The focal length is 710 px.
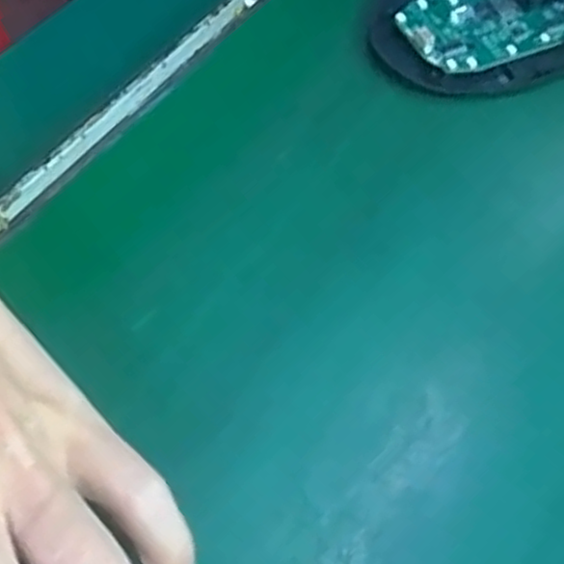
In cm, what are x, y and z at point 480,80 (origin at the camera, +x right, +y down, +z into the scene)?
(7.9, -8.0, 28.4)

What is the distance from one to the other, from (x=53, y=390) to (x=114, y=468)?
2.5 cm

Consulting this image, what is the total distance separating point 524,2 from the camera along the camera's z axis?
299mm

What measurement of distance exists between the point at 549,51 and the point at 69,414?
23.6 centimetres

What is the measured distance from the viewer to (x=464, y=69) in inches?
11.05

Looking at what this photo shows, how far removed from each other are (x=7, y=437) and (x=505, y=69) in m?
0.230

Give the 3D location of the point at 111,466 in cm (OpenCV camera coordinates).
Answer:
(-4.1, 4.4, 17.2)

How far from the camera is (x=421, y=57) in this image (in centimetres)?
28.2

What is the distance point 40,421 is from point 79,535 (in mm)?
31

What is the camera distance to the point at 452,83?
0.922 ft

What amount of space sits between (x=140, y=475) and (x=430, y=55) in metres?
0.196

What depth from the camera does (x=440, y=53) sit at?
0.280 m

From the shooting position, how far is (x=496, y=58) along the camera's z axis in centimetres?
28.5

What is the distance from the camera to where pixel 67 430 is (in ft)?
0.565

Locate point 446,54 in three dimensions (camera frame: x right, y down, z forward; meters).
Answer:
(0.064, -0.089, 0.280)

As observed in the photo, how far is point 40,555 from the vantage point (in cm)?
14.7

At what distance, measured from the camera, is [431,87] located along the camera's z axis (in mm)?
282
